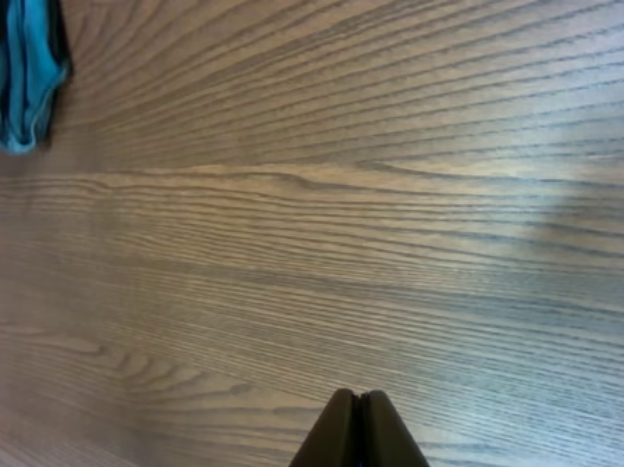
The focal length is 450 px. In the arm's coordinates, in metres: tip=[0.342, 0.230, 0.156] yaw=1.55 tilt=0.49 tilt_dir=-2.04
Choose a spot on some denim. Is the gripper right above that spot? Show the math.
Denim: pixel (18, 77)
Going straight down, the gripper lands at: (496, 253)
Error right in the image ≈ -0.391 m
Error up in the image ≈ 0.109 m
Image right, in the arm's axes = (cos(yaw), sin(yaw)) = (cos(1.55), sin(1.55)) = (0.021, 1.000)
Image up, in the arm's axes = (-sin(yaw), cos(yaw)) = (-1.000, 0.021)
Move = error right × image right + error up × image up = -0.391 × (0.021, 1.000) + 0.109 × (-1.000, 0.021) = (-0.117, -0.389) m
Target = tip + move = (0.342, 0.230) + (-0.117, -0.389) = (0.225, -0.159) m
Length of the move = √((-0.117)² + (-0.389)²) = 0.406 m
Lined up (within 0.02 m)? 0.406 ≥ 0.02, so no
